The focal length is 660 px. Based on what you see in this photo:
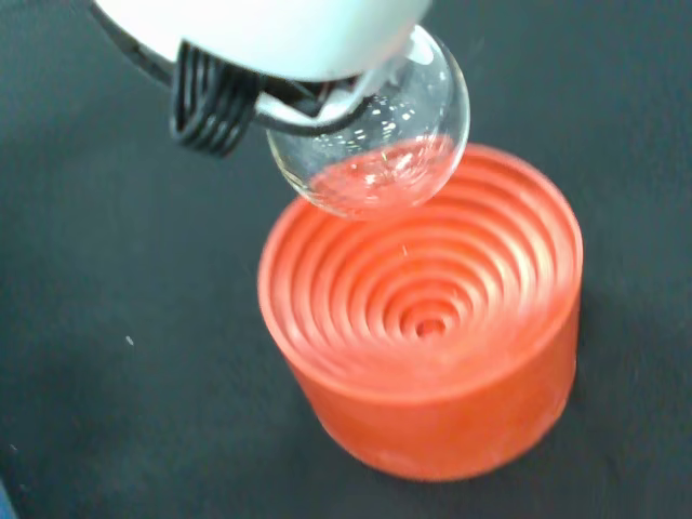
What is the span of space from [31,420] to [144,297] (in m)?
0.060

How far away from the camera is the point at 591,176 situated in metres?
0.263

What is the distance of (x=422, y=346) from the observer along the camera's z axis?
0.670 ft

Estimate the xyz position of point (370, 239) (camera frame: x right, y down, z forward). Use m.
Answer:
(0.007, -0.007, 0.217)

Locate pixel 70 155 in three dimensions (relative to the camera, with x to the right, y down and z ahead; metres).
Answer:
(-0.140, -0.053, 0.335)

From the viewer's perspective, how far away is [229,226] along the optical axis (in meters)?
0.286

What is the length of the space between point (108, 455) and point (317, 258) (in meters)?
0.103

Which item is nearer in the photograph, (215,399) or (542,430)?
(542,430)

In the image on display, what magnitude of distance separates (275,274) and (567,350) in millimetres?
89

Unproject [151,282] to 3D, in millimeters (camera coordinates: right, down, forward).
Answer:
(-82, 9, 275)

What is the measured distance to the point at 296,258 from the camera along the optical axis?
0.687ft

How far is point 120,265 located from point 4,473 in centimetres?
9.1

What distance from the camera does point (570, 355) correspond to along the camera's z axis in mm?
196

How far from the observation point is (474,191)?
0.211 metres

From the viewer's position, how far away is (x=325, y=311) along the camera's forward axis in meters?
0.206

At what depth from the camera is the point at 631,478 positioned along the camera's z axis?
196 millimetres

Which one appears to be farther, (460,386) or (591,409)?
(591,409)

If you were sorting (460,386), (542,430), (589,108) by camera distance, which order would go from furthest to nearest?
(589,108), (542,430), (460,386)

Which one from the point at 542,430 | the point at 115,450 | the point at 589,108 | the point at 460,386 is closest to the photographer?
the point at 460,386

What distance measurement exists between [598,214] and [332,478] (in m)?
0.139

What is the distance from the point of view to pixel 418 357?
7.84 inches

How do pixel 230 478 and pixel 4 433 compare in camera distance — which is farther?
pixel 4 433
